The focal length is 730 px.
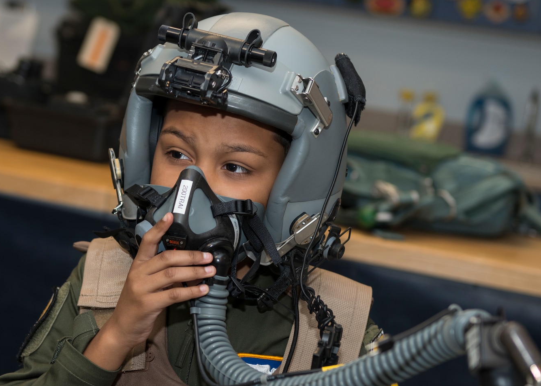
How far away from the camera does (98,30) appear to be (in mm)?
3138

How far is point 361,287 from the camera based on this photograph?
1.21 metres

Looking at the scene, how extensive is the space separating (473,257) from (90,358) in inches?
41.5

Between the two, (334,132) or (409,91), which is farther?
(409,91)

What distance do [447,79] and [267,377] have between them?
362cm

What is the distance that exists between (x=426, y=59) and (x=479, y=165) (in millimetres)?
2293

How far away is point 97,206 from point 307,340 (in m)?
0.90

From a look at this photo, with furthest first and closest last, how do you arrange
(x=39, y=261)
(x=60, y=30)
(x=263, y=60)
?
1. (x=60, y=30)
2. (x=39, y=261)
3. (x=263, y=60)

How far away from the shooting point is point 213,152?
3.59 feet

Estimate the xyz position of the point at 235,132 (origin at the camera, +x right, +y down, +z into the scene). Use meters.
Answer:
(-0.05, -0.09, 1.10)

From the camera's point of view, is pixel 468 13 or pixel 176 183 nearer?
pixel 176 183

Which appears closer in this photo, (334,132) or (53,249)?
(334,132)

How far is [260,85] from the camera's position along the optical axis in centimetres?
106

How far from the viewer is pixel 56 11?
485 centimetres

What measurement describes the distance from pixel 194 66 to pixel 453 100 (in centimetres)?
341

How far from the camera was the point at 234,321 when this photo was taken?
47.5 inches

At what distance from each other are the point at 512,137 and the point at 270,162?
322cm

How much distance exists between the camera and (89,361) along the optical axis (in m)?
1.03

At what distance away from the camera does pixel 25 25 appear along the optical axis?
432 centimetres

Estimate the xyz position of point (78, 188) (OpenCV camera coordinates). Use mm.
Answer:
(-496, -12, 1864)

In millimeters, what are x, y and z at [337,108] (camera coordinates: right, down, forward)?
(108, -135, 1172)

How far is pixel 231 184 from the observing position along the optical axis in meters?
1.11

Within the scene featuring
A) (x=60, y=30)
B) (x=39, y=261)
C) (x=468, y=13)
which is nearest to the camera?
(x=39, y=261)
